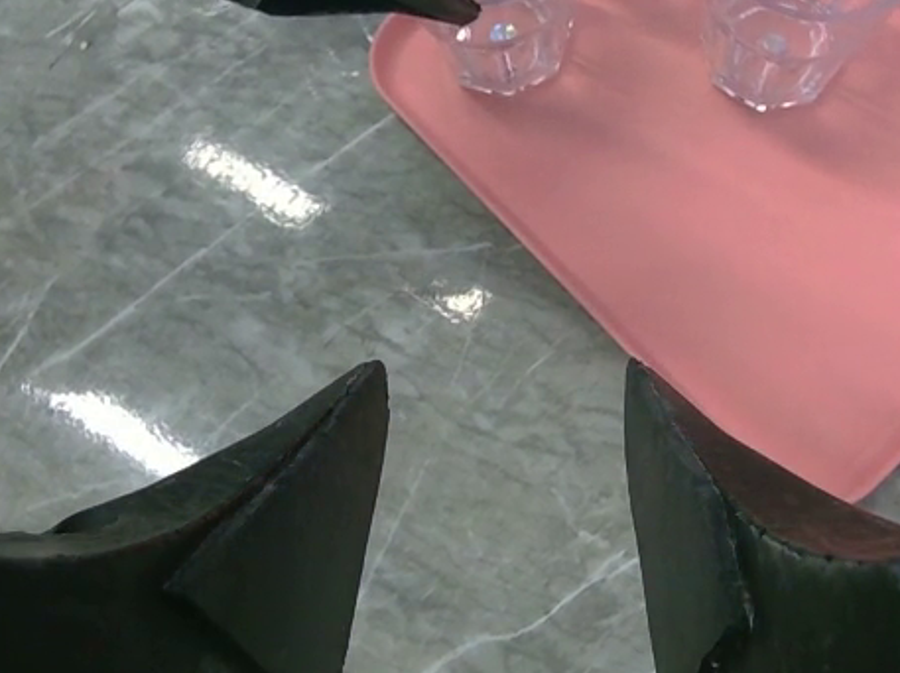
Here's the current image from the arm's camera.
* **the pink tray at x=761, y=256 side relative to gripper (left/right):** right
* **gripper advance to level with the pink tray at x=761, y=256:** 6.0in
